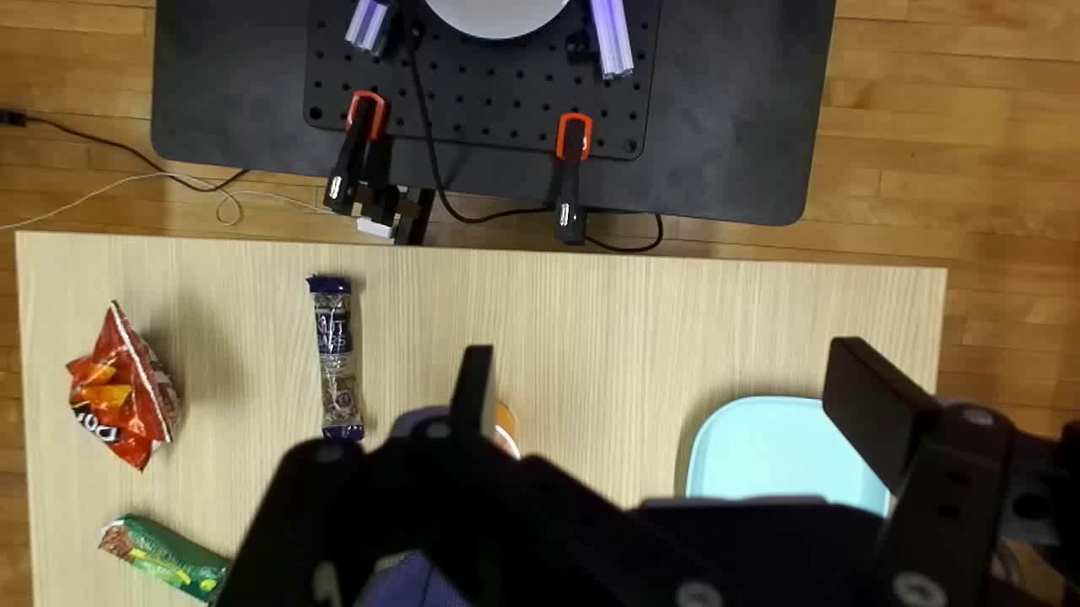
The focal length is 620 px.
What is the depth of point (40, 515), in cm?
64.6
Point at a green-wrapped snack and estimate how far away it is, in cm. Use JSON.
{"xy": [164, 556], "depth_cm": 61.4}
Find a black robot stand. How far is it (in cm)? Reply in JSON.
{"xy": [726, 126], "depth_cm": 54.5}
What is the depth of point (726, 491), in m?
0.609
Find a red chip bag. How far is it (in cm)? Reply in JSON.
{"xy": [122, 391], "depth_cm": 54.9}
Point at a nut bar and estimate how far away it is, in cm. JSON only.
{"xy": [337, 354], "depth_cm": 59.0}
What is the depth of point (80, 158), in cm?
134.2
